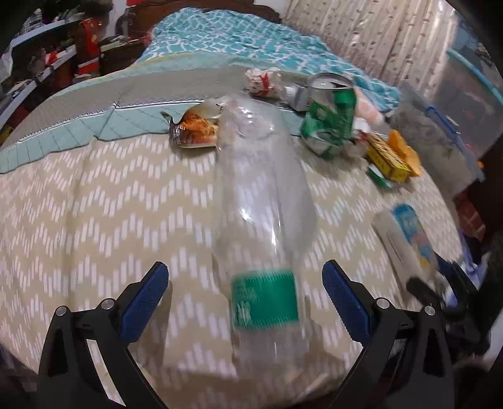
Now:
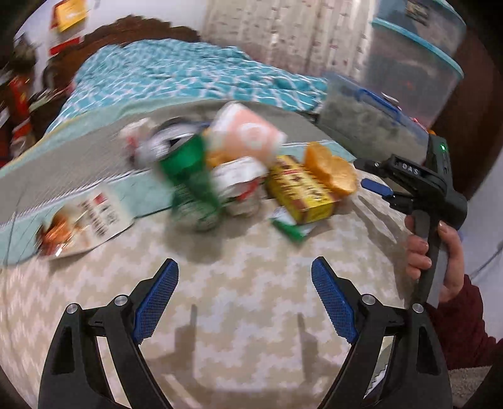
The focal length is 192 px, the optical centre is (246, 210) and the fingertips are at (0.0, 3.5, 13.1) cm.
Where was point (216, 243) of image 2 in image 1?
[333, 169]
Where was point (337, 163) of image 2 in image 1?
[410, 151]
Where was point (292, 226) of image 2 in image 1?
[381, 178]
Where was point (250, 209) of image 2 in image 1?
[357, 156]
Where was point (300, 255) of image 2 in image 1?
[384, 201]
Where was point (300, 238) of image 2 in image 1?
[385, 189]
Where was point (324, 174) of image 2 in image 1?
[402, 153]
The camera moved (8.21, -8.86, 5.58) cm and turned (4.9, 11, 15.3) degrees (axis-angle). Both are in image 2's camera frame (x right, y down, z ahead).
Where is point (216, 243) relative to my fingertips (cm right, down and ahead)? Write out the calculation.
Match in image 1: (333, 169)
Lens distortion: too large to triangulate
Depth ≈ 19.1 cm
Right of the camera = (x - centre x) * depth / focal length = (216 - 246) * 19.1 / 192 = -3.0 cm
Down from the camera = (y - centre y) * depth / focal length = (243 - 210) * 19.1 / 192 = 3.3 cm
Offset = (right, down, depth) - fingertips = (-3.0, 3.3, 19.1) - (0.0, 3.5, 13.1) = (-3.0, -0.2, 6.0) cm
Between the fingers? no
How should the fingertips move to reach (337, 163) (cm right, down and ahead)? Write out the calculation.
Match in image 1: (410, 151)
Lens distortion: too large to triangulate
Depth ≈ 25.8 cm
Right of the camera ≈ 13.6 cm
Down from the camera ≈ -6.9 cm
Offset = (right, down, depth) - fingertips = (13.6, -6.9, 25.8) - (0.0, 3.5, 13.1) = (13.6, -10.4, 12.7) cm
Between the fingers? no
